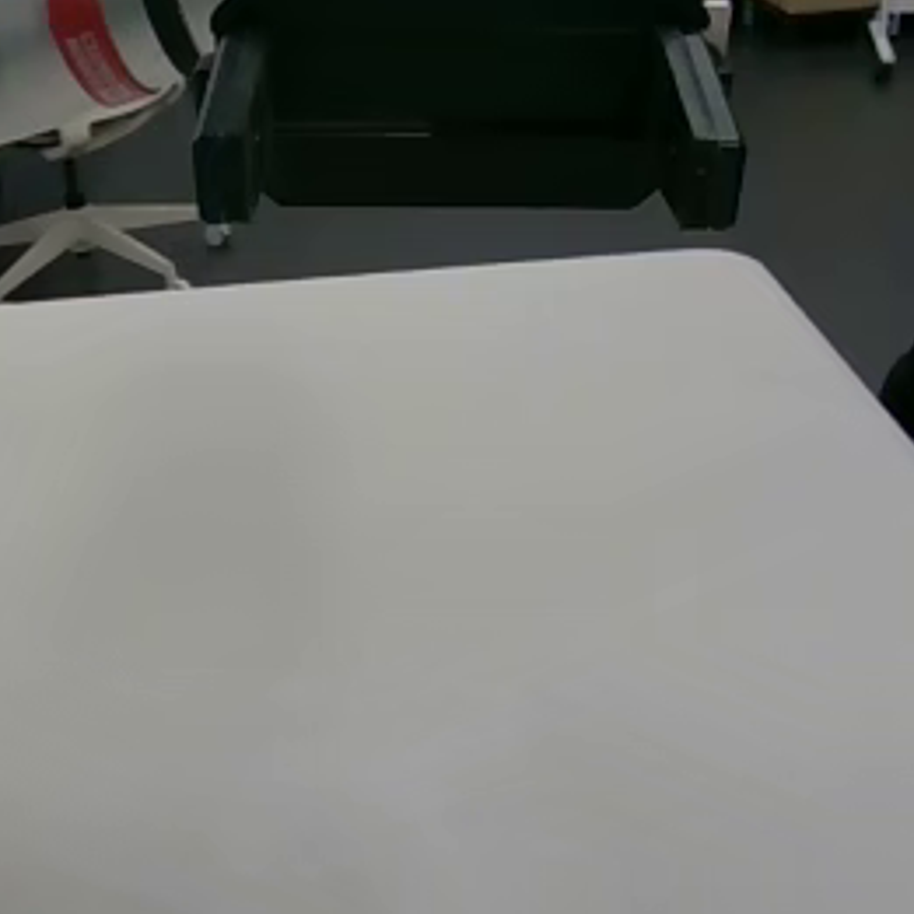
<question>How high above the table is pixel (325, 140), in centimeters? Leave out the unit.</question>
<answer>34.6</answer>
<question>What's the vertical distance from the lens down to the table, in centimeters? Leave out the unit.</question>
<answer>43.7</answer>
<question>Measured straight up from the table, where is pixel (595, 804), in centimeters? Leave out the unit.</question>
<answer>0.0</answer>
